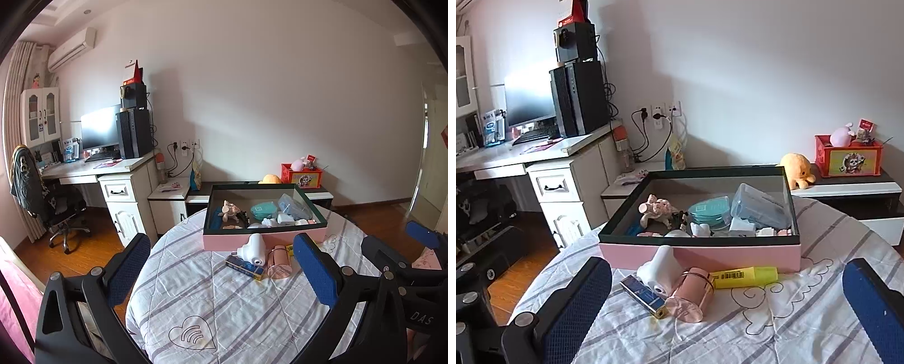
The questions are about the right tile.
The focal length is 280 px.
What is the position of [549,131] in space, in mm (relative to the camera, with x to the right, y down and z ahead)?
(-790, -298, 1519)

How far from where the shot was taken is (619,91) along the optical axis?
1.539 metres

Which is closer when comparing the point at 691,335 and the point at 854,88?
the point at 691,335

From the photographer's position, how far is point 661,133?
154.9 cm

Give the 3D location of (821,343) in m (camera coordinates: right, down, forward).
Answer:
(0.136, 0.165, 0.217)

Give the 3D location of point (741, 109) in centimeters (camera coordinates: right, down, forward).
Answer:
(31.7, -38.4, 140.7)

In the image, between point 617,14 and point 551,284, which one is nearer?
point 551,284

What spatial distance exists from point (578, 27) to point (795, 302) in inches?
57.60

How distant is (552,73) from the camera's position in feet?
3.981

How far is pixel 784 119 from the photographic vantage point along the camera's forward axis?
136.5cm

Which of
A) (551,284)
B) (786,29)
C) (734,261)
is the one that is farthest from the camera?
(786,29)

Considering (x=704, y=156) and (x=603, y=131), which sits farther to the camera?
(x=704, y=156)

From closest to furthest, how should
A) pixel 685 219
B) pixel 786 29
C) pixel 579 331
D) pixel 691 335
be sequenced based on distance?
1. pixel 579 331
2. pixel 691 335
3. pixel 685 219
4. pixel 786 29

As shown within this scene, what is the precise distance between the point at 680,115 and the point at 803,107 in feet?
2.202

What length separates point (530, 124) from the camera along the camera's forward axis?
68.76 inches

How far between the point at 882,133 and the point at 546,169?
5.784 ft

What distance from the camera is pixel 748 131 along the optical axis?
144.1cm

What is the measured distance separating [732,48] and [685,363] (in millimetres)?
1396

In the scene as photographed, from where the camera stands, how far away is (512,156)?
129.8cm

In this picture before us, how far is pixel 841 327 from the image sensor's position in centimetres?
22.7

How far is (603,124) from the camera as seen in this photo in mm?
1476

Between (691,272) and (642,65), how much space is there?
137.9 cm

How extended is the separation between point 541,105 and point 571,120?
1.418ft
